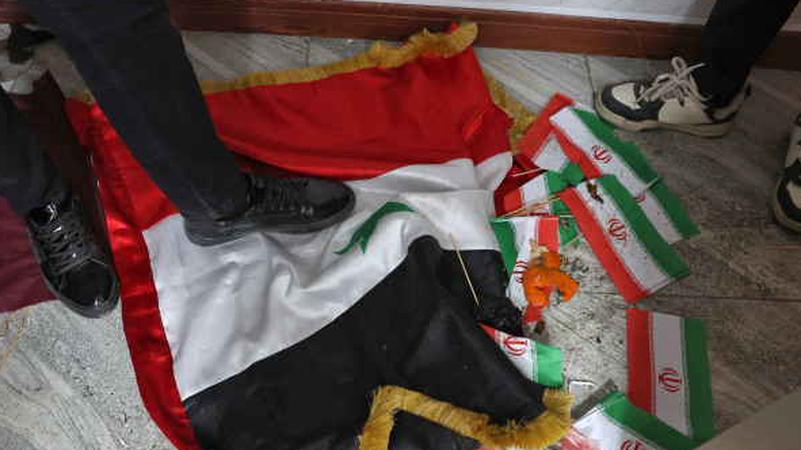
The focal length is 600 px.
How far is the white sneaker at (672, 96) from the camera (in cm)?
131.7
